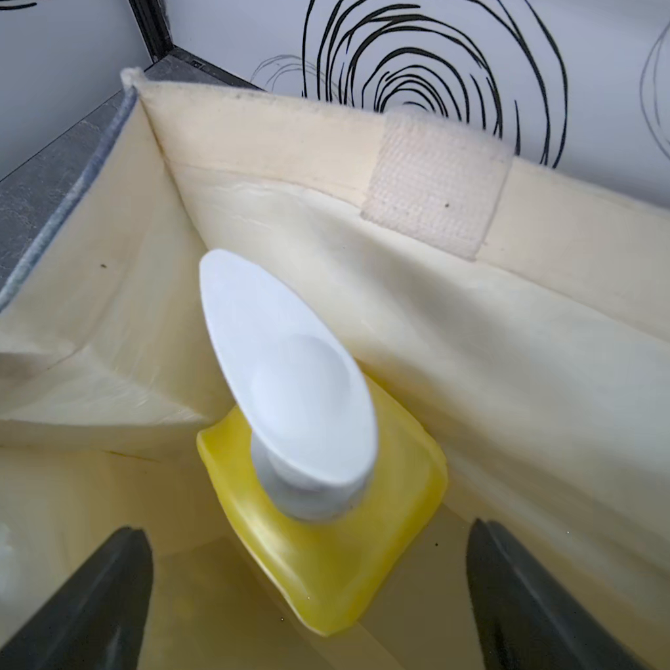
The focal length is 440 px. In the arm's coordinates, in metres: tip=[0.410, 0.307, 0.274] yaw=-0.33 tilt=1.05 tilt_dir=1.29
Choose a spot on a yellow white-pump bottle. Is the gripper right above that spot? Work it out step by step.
Yellow white-pump bottle: pixel (325, 537)
Where the gripper would land: (320, 561)
Gap right in the picture: about 0.001 m
Gap up in the picture: about 0.006 m
Picture right, in the arm's axes = (cos(yaw), sin(yaw)) = (cos(-0.33), sin(-0.33)) = (0.946, -0.324)
Picture up, in the arm's axes = (-sin(yaw), cos(yaw)) = (0.324, 0.946)
Move = gap right * picture right + gap up * picture up = 0.001 * (0.946, -0.324) + 0.006 * (0.324, 0.946) = (0.003, 0.005) m
Target = tip + move = (0.410, 0.307) + (0.003, 0.005) = (0.413, 0.312) m
Length of the move = sqrt(0.003^2 + 0.005^2) = 0.006 m
Lined up (within 0.02 m)? 0.006 < 0.02, so yes
